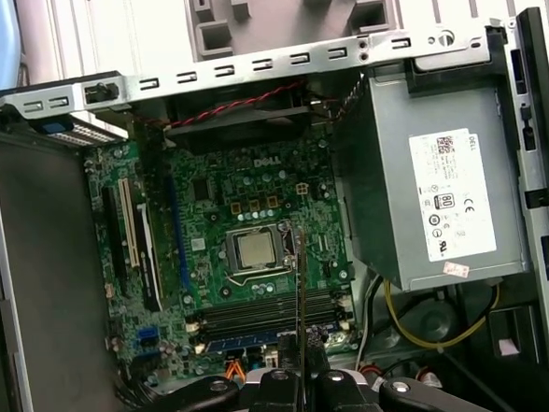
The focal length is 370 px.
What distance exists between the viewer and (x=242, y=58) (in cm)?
21.1

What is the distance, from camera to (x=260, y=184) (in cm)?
36.8

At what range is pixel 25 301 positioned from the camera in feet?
0.86

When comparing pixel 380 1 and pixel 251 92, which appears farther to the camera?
pixel 380 1

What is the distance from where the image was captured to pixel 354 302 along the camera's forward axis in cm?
37.5

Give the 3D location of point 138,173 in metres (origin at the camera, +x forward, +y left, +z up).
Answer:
(0.302, 0.111, 0.027)

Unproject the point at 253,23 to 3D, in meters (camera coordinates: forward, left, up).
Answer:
(0.376, 0.021, 0.186)

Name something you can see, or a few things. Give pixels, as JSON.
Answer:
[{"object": "ram", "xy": [299, 286]}]

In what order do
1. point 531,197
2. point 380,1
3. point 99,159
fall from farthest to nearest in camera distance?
point 99,159 > point 380,1 > point 531,197

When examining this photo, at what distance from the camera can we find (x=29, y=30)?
38.3cm

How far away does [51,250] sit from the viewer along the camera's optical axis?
0.984 feet

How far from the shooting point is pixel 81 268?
13.32 inches

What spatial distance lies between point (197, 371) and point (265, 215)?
0.17 metres

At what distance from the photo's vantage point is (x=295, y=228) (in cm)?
36.8

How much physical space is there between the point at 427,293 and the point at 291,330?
0.14 m

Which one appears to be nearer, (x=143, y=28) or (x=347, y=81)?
(x=347, y=81)

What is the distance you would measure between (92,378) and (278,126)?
27.3 cm

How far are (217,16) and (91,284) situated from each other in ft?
0.96
